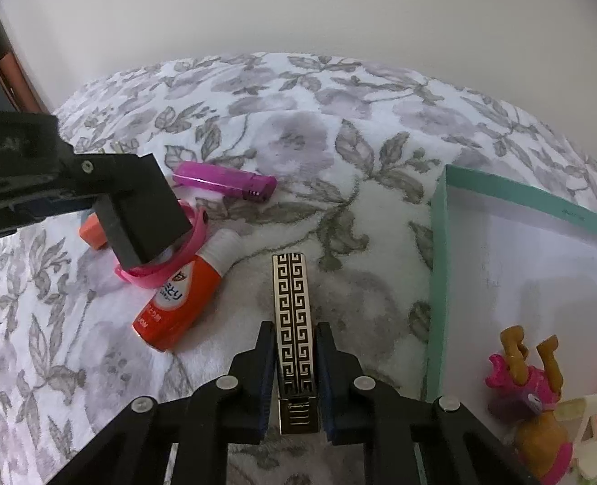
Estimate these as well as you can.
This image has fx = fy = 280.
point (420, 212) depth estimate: 16cm
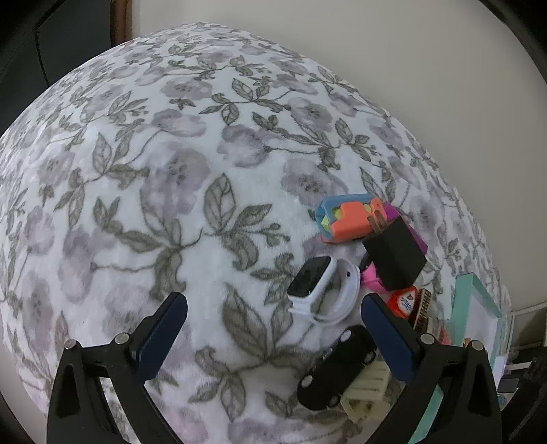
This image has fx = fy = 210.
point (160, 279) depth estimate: 13cm
